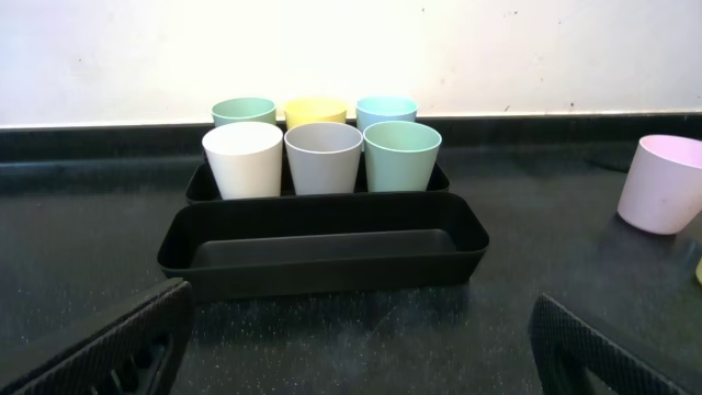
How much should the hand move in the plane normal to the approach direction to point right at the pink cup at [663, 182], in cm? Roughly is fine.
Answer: Move 29 centimetres to the right and 6 centimetres down.
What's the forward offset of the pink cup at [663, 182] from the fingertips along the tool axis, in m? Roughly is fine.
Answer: Close to 0.25 metres.
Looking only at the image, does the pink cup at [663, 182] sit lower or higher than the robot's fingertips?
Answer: The pink cup at [663, 182] is higher in the image.
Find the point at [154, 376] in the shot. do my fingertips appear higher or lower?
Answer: In the shot, the fingertips appear higher than the point at [154, 376].
